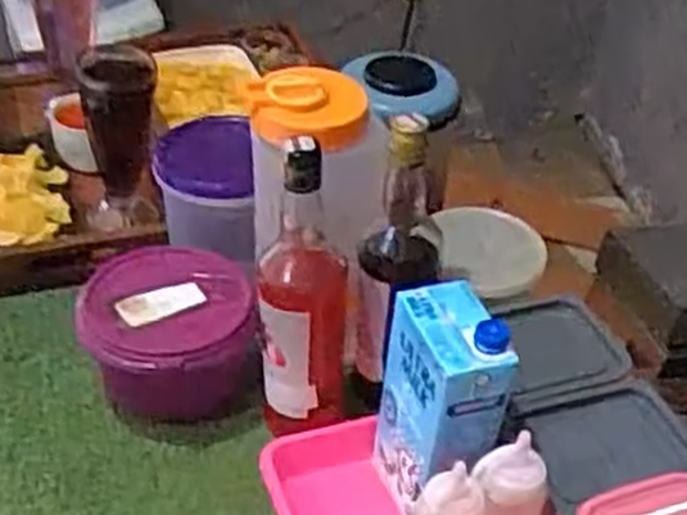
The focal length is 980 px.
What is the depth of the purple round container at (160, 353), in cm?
89.3
